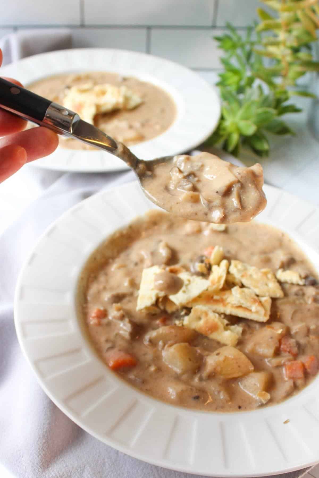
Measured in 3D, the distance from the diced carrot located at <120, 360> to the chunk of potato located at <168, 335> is 33 millimetres.
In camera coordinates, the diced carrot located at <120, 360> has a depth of 439 millimetres.
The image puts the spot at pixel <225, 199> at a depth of 440 millimetres.
